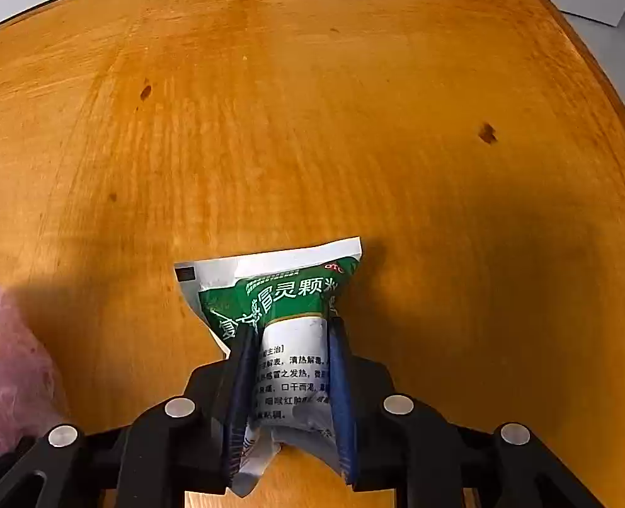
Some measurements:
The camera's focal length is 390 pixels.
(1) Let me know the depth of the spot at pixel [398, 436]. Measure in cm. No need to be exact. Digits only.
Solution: 7
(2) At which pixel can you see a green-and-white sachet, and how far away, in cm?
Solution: [284, 311], 10 cm
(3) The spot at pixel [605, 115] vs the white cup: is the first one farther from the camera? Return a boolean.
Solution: Not in view.
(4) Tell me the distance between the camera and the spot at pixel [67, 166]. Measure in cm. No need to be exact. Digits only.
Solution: 18
